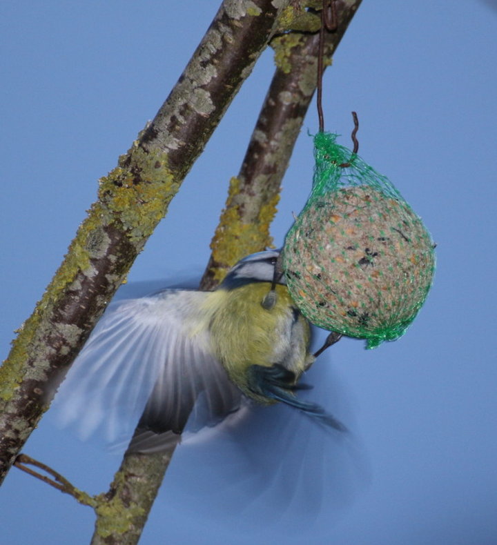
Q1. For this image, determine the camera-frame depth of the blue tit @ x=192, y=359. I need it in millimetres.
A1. 478mm from the camera.

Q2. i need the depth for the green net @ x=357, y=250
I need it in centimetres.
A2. Around 37.9cm.

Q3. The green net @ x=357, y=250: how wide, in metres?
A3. It's about 0.055m across.

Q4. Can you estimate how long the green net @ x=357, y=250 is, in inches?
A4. Estimated 3.2in.

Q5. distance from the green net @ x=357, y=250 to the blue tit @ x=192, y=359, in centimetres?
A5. Straight line: 12.9cm.

